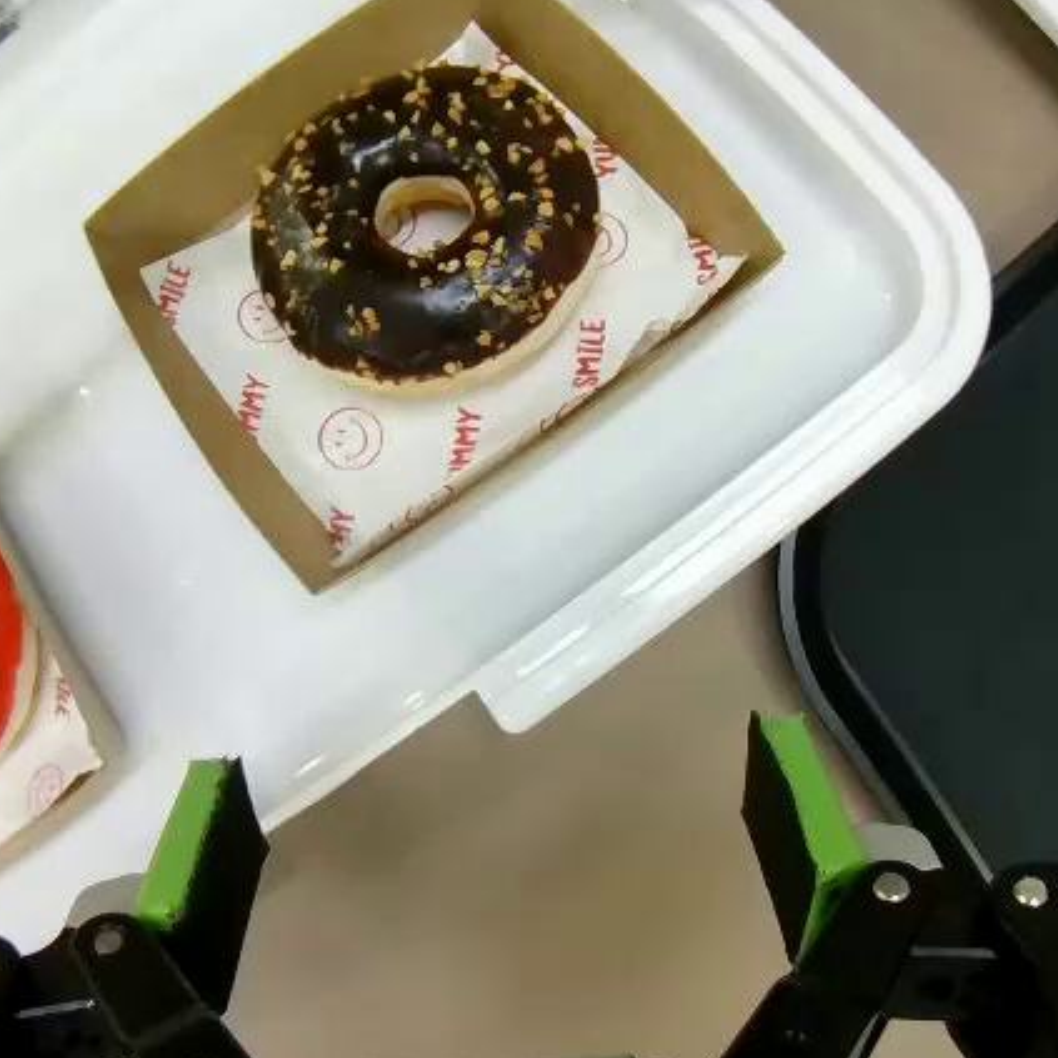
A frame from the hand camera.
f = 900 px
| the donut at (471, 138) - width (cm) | 8.8 |
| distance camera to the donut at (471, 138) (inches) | 8.5 |
